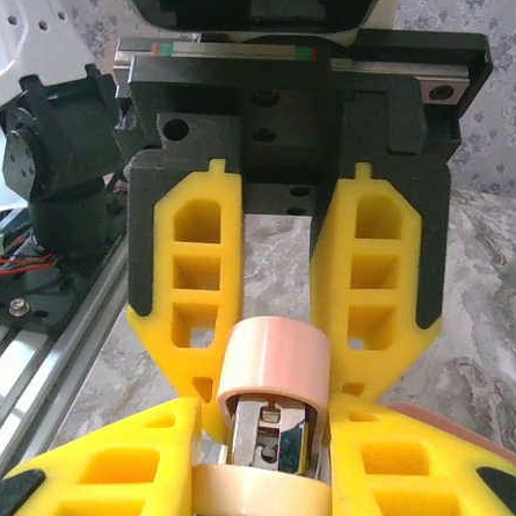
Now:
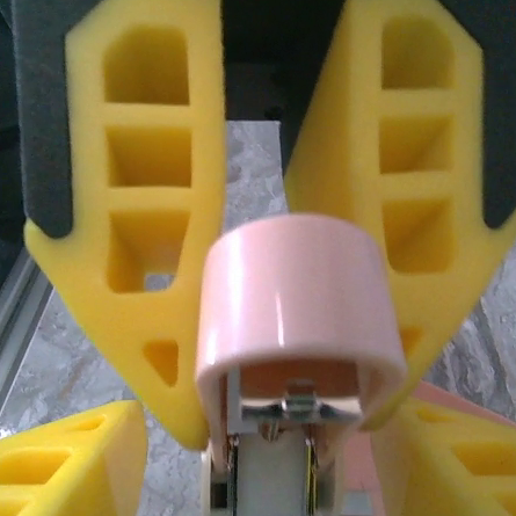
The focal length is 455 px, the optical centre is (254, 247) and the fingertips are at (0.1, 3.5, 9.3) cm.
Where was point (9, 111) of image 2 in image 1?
[95, 168]
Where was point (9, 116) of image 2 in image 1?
[95, 171]
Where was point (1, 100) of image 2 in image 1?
[90, 159]
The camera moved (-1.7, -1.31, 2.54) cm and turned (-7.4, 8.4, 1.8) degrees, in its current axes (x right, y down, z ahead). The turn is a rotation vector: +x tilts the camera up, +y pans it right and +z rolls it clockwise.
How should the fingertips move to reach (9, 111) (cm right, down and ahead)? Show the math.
Same point in image 1: (95, 168)
Lens distortion: small
Without the rotation = (95, 168) rotated by (7.4, -8.4, -1.8) degrees = (5, 105)
Shift in y = 105 − 111 = -6 px, too small to triangulate
Depth ≈ 27.2 cm
Right of the camera ≈ -14.8 cm
Down from the camera ≈ -8.2 cm
Offset = (right, down, depth) − fingertips = (-14.8, -8.2, 27.2) − (0.1, 3.5, 9.3) = (-14.9, -11.7, 17.9) cm
If I closed now, would that point be between the fingertips? no
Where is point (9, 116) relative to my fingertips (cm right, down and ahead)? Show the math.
Same point in image 1: (95, 171)
Lens distortion: small
Without the rotation = (95, 171) rotated by (7.4, -8.4, -1.8) degrees = (5, 108)
Shift in y = 108 − 116 = -8 px, too small to triangulate
Depth ≈ 27.4 cm
Right of the camera ≈ -14.9 cm
Down from the camera ≈ -8.0 cm
Offset = (right, down, depth) − fingertips = (-14.9, -8.0, 27.4) − (0.1, 3.5, 9.3) = (-15.0, -11.5, 18.1) cm
If I closed now, would that point be between the fingertips? no
